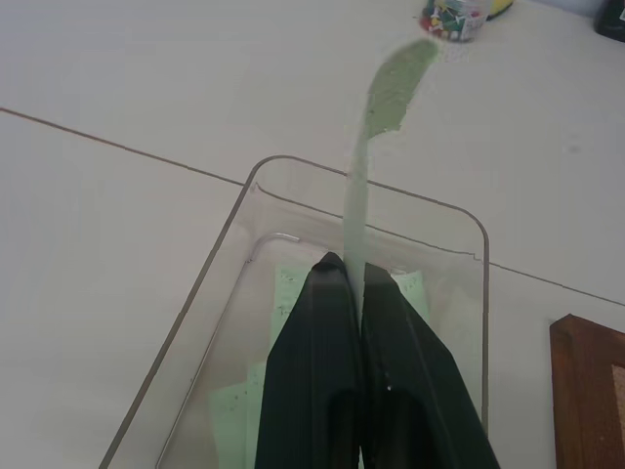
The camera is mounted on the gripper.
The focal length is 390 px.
Are the camera and point [233, 281] less than 40 cm apart? Return a boolean.
Answer:
True
Are the camera and point [573, 387] less than 30 cm apart? Return a boolean.
Answer:
True
Are the camera and point [40, 339] less than 40 cm apart? Return a boolean.
Answer:
True
Are the camera and point [591, 435] less than 30 cm apart? Return a boolean.
Answer:
True
